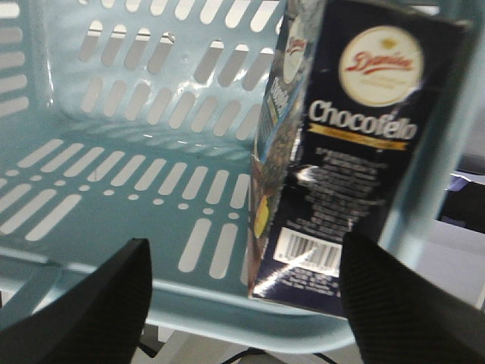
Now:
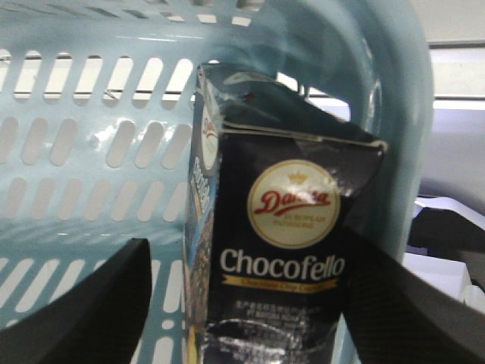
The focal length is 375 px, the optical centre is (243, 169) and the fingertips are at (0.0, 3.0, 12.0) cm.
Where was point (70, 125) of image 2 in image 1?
[168, 37]
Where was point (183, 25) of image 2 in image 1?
out of view
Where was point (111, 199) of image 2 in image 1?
[193, 112]
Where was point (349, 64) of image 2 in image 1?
out of view
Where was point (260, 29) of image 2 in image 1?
out of view
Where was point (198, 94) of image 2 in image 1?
[286, 17]
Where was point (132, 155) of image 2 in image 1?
[217, 73]
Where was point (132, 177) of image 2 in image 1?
[214, 93]
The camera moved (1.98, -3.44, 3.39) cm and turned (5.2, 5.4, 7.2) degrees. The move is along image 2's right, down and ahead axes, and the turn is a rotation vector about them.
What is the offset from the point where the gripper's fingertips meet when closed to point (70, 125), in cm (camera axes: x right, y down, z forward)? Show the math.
Match in image 1: (168, 37)
Lens distortion: small
Corrected for the turn = (168, 37) rotated by (-5.2, -5.4, -7.2) degrees = (119, 84)
Shift in x = 119 - 70 = 49 px
Pixels from centre = 119 - 243 = -124 px
Depth = (focal length * move right - pixels from centre * move ahead) / shift = (375 * 1.98 - (-124) * 3.39) / 49 = (742.5 - (-420.36)) / 49 = 1162.86 / 49 = 23.7 cm
Right of the camera = (x - centre x) * depth / focal length = (70 - 243) * 23.7 / 375 = -10.9 cm
Down from the camera = (y - centre y) * depth / focal length = (125 - 169) * 23.7 / 375 = -2.8 cm
From the fingertips = (right, down, depth) - fingertips = (-10.9, -2.8, 23.7) - (0.0, 3.0, 12.0) = (-10.9, -5.8, 11.7) cm
Between the fingers? no
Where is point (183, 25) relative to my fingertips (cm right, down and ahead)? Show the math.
Match in image 1: out of view, so can't triangulate
Depth by eye ~ 20.5 cm
Right of the camera = (x - centre x) * depth / focal length = (183 - 243) * 20.5 / 375 = -3.3 cm
Down from the camera = (y - centre y) * depth / focal length = (25 - 169) * 20.5 / 375 = -7.9 cm
From the fingertips = (right, down, depth) - fingertips = (-3.3, -7.9, 20.5) - (0.0, 3.0, 12.0) = (-3.3, -10.9, 8.5) cm
Between the fingers? no
